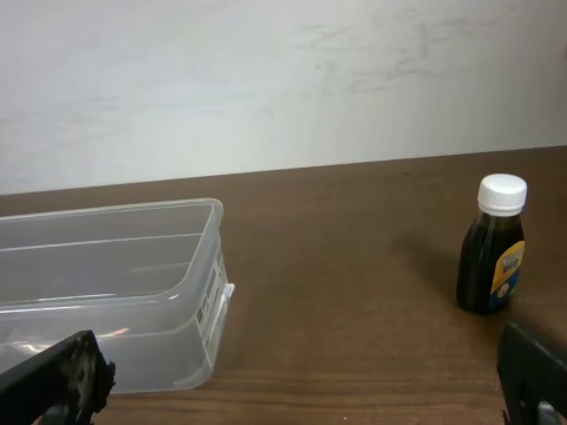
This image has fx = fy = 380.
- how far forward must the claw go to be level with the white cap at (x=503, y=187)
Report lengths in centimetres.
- I'd say 18.1 cm.
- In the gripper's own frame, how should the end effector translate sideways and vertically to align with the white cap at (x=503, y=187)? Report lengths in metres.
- Go 0.154 m to the right and 0.025 m down.
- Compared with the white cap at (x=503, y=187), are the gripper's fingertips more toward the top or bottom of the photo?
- The gripper's fingertips are closer to the bottom edge than the white cap at (x=503, y=187).
